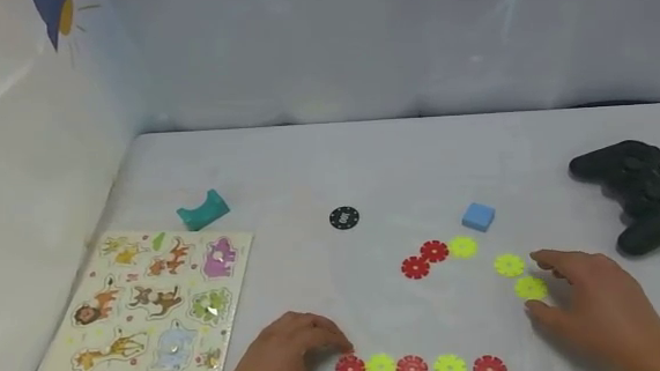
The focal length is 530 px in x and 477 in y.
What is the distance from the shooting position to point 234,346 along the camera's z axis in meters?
0.58

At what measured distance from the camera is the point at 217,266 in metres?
0.66

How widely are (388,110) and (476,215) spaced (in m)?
0.23

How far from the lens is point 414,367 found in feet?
1.76

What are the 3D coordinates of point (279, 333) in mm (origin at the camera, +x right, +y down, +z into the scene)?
(-51, 163, 509)

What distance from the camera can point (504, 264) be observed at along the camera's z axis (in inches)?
23.71

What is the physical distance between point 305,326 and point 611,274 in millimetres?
295

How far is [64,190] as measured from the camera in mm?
641

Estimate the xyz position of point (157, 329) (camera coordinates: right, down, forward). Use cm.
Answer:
(-20.7, 19.1, 61.1)

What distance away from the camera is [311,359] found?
1.815ft

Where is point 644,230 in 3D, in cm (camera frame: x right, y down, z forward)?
(33.7, 5.4, 57.8)

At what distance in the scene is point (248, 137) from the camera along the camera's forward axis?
834mm

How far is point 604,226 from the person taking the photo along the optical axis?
0.61 metres

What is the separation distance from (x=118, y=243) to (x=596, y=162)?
0.62 metres

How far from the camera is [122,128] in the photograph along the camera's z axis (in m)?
0.82

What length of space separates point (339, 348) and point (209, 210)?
0.915 ft

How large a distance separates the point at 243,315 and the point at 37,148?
31.1 centimetres
